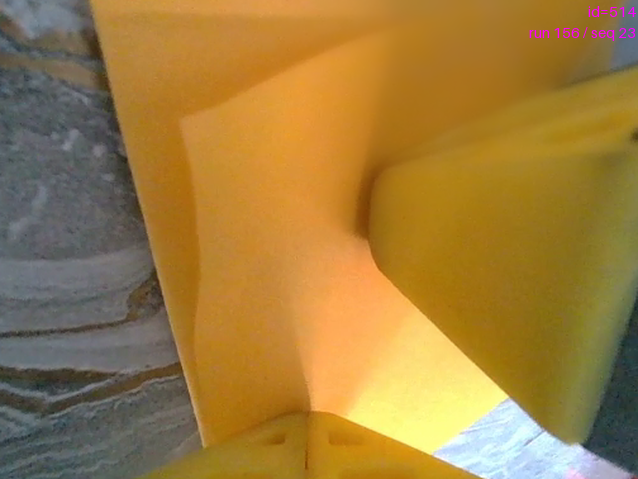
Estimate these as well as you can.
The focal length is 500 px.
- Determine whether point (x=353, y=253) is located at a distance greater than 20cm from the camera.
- no
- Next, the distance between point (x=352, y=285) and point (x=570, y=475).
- Straight line: 19.8cm.
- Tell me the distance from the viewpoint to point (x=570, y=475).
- Maybe 21.9cm.
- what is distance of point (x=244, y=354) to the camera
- Estimated at 7.4cm.
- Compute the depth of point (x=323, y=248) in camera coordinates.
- Around 7.5cm.
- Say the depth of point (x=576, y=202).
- 4.9cm.
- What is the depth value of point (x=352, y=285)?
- The camera is 8.2cm from point (x=352, y=285).
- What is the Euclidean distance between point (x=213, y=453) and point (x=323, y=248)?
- Around 3.5cm.
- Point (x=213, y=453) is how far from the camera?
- Roughly 7.2cm from the viewpoint.
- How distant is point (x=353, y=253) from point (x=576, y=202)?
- It comes to 3.7cm.
